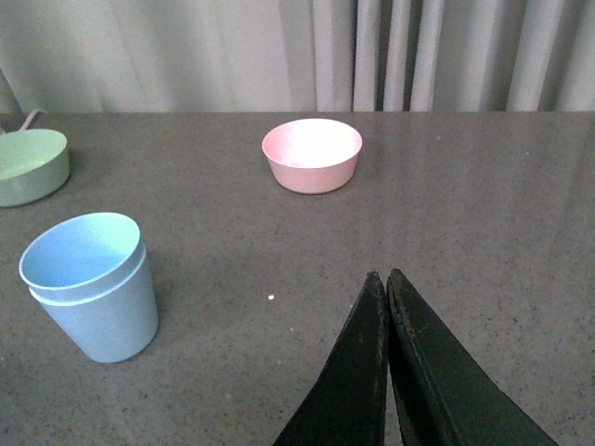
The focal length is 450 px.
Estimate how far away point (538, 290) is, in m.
0.40
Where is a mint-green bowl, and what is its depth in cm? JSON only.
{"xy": [22, 185], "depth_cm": 49.7}
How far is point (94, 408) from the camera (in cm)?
31.1
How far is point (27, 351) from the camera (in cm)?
34.9
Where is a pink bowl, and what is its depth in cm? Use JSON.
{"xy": [310, 154], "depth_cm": 59.6}
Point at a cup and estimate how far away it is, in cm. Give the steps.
Position in the image: (84, 269)
Edges: (68, 219), (118, 361)
Size in pixels = √((118 − 68)² + (361 − 219)²) = 151 px
True size ≈ 11.4 cm
Distance = focal length × true size / size in pixels = 450 × 11.4 / 151 = 34.0 cm
